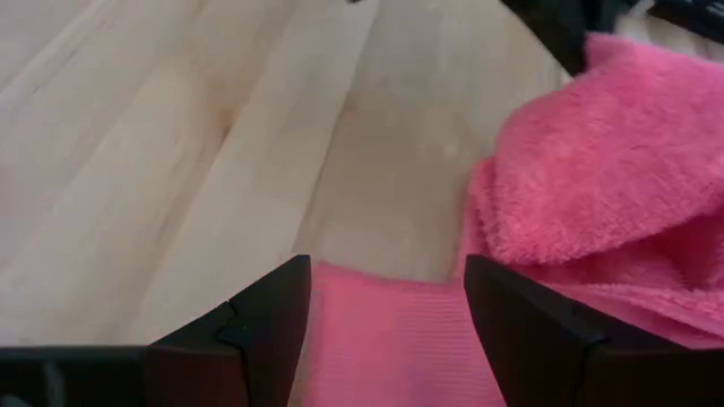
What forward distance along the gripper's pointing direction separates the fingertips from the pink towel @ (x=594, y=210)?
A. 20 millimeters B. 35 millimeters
B
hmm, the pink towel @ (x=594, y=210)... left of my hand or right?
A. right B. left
A
